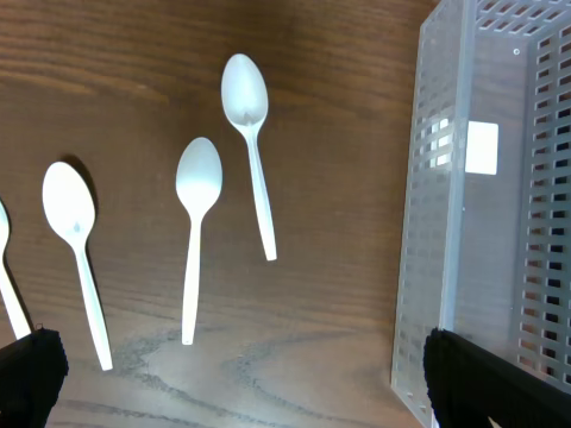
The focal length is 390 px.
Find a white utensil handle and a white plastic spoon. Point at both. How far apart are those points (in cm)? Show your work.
White utensil handle: pixel (98, 327), depth ≈ 30.9 cm
White plastic spoon: pixel (68, 203), depth ≈ 30.5 cm
Difference across the image ≈ 10.2 cm
Depth difference = 30.9 - 30.5 = 0.4 cm
Straight-line distance = sqrt(difference across the image^2 + depth difference^2) = sqrt(10.2^2 + 0.4^2) = 10.2 cm
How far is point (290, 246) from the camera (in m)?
0.32
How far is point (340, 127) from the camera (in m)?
0.33
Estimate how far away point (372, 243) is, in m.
0.33
